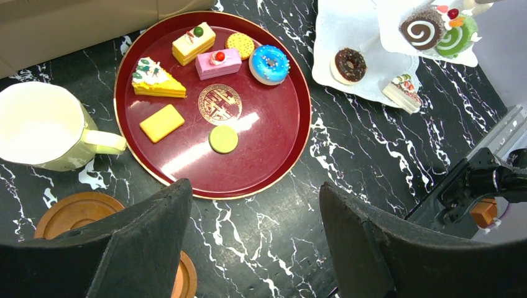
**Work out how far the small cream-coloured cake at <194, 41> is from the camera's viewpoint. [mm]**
399 millimeters

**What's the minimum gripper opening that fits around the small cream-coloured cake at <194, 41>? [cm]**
3.5 centimeters

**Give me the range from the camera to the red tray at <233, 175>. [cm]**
41.7 centimeters

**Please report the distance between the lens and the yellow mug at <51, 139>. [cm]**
25.7 centimeters

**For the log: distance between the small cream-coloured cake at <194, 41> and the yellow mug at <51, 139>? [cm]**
23.3 centimeters

